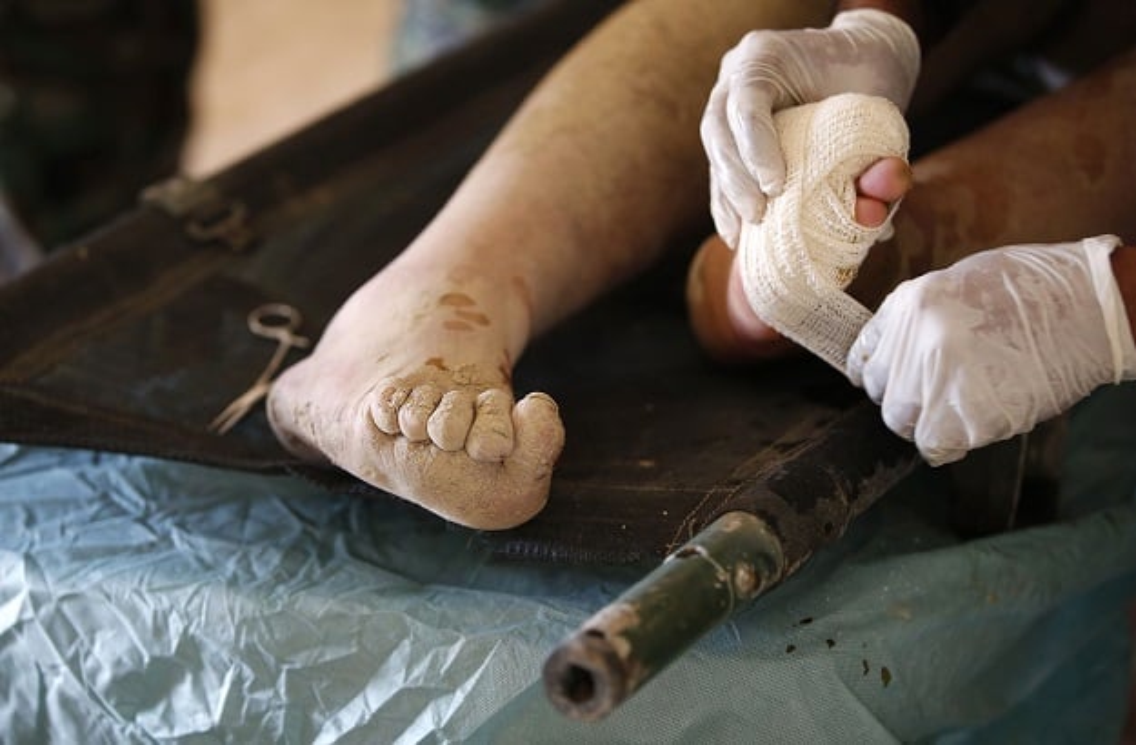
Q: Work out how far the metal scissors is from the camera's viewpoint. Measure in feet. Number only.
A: 4.8
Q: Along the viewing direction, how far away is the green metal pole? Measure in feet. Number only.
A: 3.4
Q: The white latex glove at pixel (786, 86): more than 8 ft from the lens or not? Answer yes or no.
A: No
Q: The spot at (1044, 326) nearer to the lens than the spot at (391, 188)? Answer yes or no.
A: Yes
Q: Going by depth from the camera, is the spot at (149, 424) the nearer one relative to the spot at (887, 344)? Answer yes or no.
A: No
